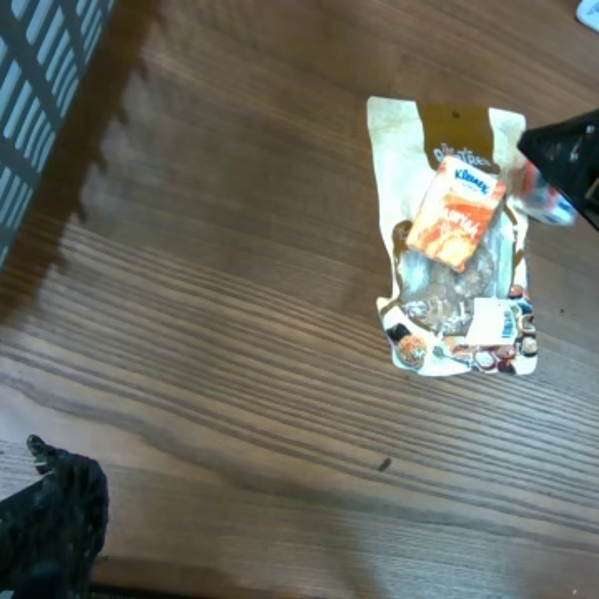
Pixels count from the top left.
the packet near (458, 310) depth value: 43 cm
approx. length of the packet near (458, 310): 22 cm
